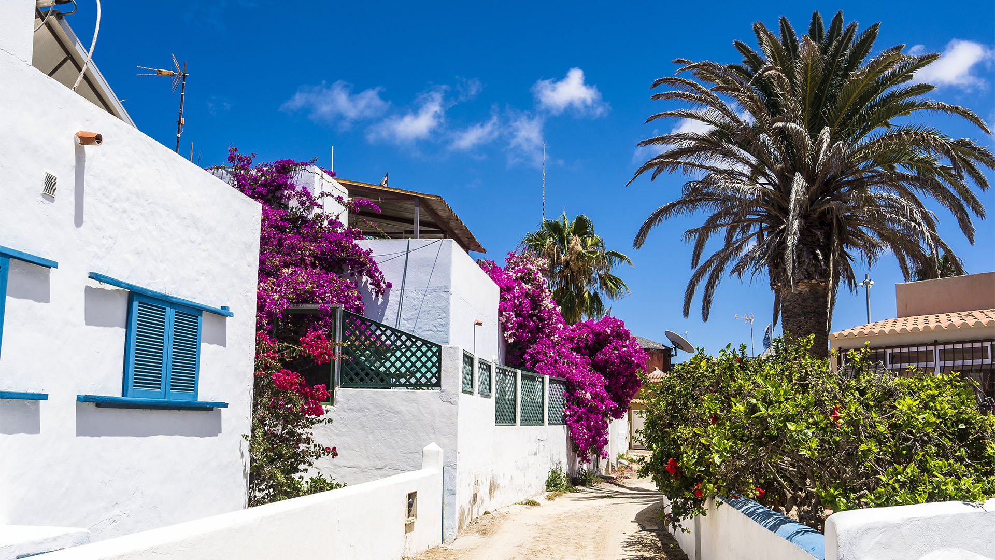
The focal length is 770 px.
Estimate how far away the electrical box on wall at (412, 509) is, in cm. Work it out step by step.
Edge pixels: (412, 492), (410, 522)
Real size ≈ 37.1 cm
Apparent size = √((412 - 410)² + (522 - 492)²) = 30 px
Distance from the camera = focal length · real size / apparent size = 770 · 37.1 / 30 = 952.2 cm
